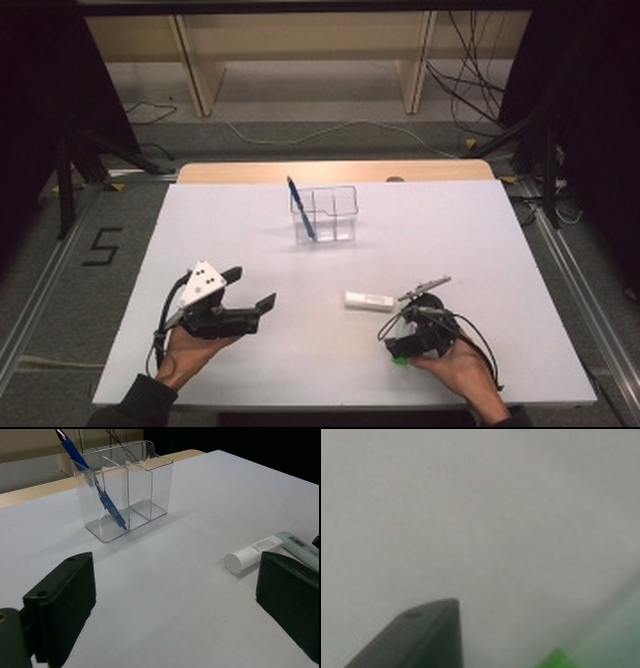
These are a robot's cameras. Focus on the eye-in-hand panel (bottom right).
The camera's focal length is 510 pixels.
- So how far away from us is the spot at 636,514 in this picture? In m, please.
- 0.12m
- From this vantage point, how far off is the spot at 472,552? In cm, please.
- 12cm
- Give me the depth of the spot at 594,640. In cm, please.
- 10cm
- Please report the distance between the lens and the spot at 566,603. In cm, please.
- 11cm
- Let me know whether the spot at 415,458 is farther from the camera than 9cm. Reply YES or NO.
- YES
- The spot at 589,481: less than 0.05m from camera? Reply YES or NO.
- NO
